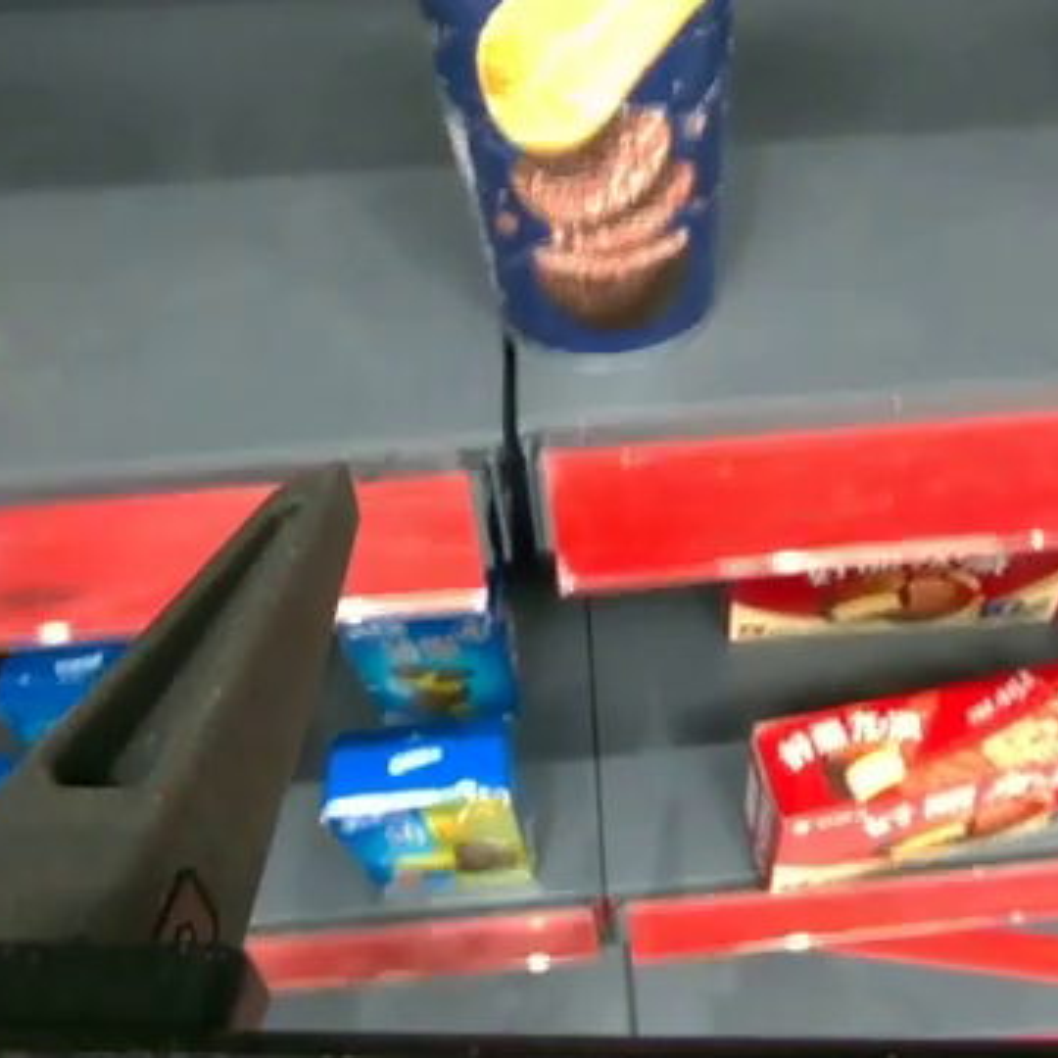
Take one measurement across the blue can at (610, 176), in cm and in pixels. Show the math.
Real span ≈ 6.3 cm
Endpoints: (465, 176), (718, 176)
Span in the image = 718 − 465 = 253 px
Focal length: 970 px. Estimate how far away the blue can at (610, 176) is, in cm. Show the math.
Distance from the camera = focal length × real span ÷ span in the image = 970 × 6.3 ÷ 253 = 24.2 cm
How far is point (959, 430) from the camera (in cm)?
26.6
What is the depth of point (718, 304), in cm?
28.9
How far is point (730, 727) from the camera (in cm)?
62.4
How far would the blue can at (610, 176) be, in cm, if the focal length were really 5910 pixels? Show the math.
Distance from the camera = focal length × real span ÷ span in the image = 5910 × 6.3 ÷ 253 = 147.2 cm
